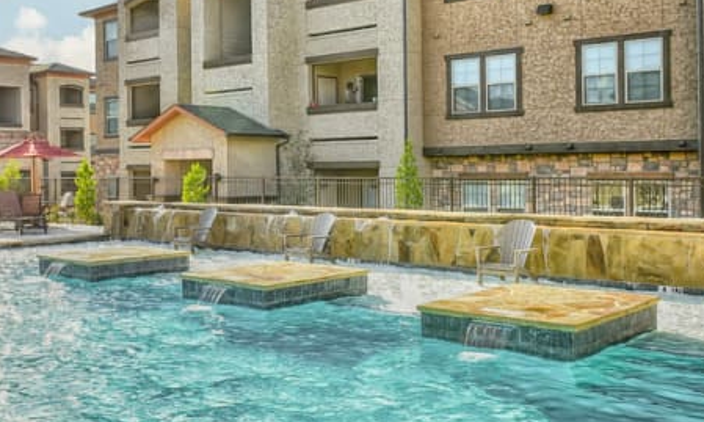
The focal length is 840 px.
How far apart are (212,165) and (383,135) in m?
4.82

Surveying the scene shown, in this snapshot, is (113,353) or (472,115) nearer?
(113,353)

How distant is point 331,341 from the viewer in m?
9.54

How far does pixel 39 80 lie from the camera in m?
45.1

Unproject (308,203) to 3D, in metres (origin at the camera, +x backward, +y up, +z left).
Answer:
(-22.67, 0.22, 1.20)

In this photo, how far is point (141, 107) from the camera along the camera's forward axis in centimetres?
2991

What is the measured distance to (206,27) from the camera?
25.2 m

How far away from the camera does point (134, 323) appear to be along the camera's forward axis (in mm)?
10386

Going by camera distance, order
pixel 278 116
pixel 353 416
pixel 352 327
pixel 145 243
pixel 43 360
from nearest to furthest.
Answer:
1. pixel 353 416
2. pixel 43 360
3. pixel 352 327
4. pixel 145 243
5. pixel 278 116

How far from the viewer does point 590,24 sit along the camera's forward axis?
63.0ft

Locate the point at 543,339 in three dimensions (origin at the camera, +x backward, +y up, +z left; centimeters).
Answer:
(-860, -127, -189)

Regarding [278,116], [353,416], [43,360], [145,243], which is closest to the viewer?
[353,416]

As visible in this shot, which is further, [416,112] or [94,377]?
[416,112]

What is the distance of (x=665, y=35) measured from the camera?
59.7 feet

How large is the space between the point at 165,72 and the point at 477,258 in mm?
18307

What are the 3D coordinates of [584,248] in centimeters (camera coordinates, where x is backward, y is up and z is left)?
(-1248, -53, -334)

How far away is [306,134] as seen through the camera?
23676 millimetres

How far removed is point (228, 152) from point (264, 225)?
564 cm

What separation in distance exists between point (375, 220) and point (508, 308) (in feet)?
20.3

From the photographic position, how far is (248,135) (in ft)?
72.9

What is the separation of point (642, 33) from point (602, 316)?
37.7ft

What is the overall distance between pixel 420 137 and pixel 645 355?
1345 cm

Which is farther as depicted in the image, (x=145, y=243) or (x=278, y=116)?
(x=278, y=116)
